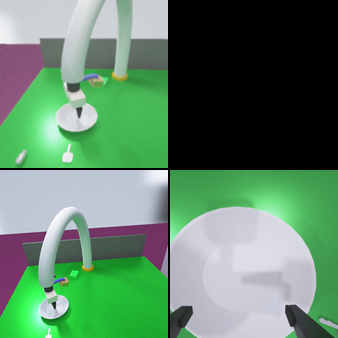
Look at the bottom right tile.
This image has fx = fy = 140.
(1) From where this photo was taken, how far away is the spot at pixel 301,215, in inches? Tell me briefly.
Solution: The camera is separated from the spot at pixel 301,215 by 5.7 in.
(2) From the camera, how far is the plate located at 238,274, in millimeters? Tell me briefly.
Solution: The distance from the camera to the plate located at 238,274 is 156 mm.
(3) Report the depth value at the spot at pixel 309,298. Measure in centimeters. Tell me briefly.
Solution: From the viewpoint of this photo, the spot at pixel 309,298 is 14.1 cm away.
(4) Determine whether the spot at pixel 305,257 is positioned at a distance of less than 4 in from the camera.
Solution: No
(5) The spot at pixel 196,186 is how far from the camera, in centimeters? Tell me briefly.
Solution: The camera is separated from the spot at pixel 196,186 by 13.9 cm.
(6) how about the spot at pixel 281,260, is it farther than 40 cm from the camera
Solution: No
